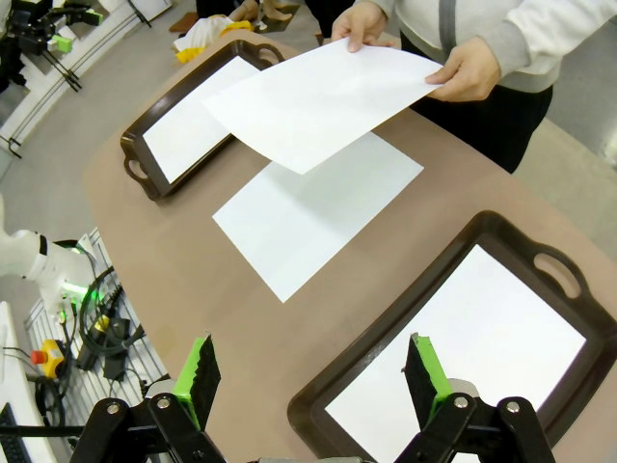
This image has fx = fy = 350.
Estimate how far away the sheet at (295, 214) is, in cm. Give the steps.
True span ≈ 29.2 cm
Edge pixels: (247, 260), (378, 137)
Span in the image = √((378 − 247)² + (260 − 137)²) = 180 px
Depth = focal length × true span / span in the image = 350 × 29.2 / 180 = 56.8 cm
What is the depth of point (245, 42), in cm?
73.6
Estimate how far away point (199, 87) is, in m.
0.740
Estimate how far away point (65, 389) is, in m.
0.680
